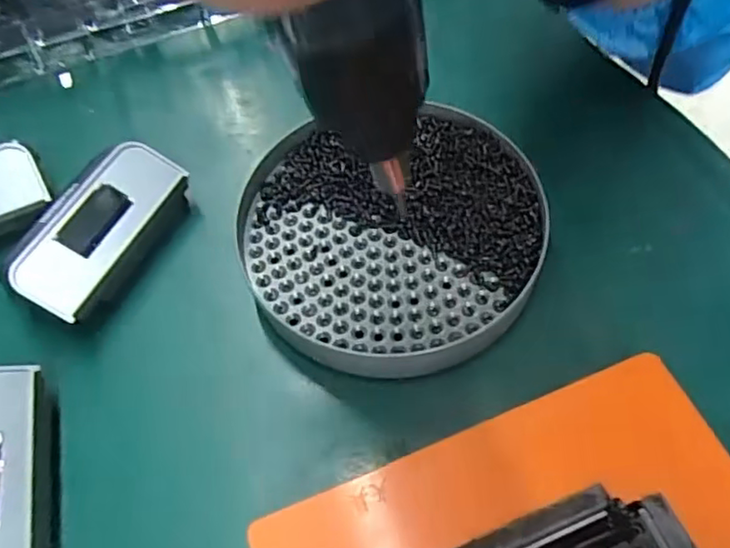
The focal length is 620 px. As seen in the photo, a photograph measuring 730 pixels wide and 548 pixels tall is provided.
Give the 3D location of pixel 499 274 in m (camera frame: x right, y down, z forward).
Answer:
(0.048, 0.000, 0.224)

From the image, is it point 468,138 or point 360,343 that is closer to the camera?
point 360,343

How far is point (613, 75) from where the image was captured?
296 mm

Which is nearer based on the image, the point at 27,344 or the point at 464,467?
the point at 464,467

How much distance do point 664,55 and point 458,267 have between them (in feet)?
0.454

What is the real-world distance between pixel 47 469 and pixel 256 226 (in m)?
0.110

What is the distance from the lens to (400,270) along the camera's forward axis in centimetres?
22.9

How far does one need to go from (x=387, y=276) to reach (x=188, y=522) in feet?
0.368

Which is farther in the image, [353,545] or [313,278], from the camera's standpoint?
[313,278]

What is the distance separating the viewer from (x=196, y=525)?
0.721 ft

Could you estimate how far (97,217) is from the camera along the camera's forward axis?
0.781ft

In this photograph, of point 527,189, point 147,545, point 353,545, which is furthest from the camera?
point 527,189

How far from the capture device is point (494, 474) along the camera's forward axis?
0.184 metres

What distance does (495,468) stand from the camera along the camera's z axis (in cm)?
18.4

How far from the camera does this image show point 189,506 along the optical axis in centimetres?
22.2

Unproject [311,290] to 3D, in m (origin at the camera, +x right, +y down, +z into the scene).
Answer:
(-0.020, 0.006, 0.228)

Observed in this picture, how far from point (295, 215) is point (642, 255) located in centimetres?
13.5

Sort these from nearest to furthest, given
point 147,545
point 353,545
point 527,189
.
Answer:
point 353,545
point 147,545
point 527,189

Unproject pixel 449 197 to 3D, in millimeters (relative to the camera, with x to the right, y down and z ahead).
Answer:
(32, -29, 237)

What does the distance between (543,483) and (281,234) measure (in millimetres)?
129

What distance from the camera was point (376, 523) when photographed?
0.584 ft

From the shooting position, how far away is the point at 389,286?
0.743 feet
